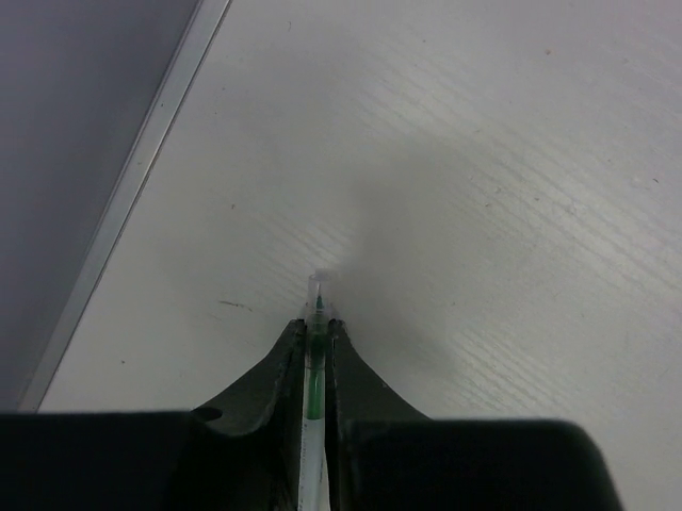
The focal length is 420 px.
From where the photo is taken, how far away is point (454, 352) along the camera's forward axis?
0.14 metres

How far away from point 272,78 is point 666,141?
0.12m

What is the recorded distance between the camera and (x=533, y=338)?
13.7 centimetres

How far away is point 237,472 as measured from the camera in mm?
48

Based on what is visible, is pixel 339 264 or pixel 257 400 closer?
pixel 257 400

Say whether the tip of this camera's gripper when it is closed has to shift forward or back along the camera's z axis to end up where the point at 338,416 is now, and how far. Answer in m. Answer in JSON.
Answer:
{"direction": "back", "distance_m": 0.078}

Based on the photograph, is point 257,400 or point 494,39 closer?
point 257,400

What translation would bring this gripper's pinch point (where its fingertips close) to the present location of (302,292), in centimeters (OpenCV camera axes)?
(-0.8, -1.3, 0.0)

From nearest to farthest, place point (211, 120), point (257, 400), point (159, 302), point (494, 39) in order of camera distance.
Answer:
point (257, 400) → point (494, 39) → point (211, 120) → point (159, 302)

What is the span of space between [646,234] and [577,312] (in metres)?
0.03

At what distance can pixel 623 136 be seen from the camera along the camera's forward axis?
0.391 ft

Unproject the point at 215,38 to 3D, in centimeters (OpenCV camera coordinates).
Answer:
(-4.3, -7.1, 13.4)

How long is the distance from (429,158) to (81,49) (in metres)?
0.13

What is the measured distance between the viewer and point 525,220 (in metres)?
0.13

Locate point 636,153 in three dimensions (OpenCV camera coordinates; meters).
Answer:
(0.084, -0.031, 0.120)

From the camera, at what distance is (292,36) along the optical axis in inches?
5.08

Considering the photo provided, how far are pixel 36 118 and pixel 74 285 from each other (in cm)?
6.4

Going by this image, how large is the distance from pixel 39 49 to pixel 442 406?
18.6 cm

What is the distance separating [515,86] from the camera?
4.78 inches

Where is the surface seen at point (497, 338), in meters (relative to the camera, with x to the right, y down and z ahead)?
(0.050, 0.027, 0.139)

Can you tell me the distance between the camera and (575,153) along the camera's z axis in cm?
12.2

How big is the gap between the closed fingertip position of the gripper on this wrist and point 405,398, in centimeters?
3.9

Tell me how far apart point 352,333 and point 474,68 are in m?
0.09

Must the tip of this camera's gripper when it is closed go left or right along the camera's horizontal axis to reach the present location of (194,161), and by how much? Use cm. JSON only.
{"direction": "left", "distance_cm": 4.5}

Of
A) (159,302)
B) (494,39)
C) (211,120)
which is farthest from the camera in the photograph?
(159,302)

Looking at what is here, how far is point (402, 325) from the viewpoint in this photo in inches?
5.68

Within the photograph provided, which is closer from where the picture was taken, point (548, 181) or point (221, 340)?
point (548, 181)
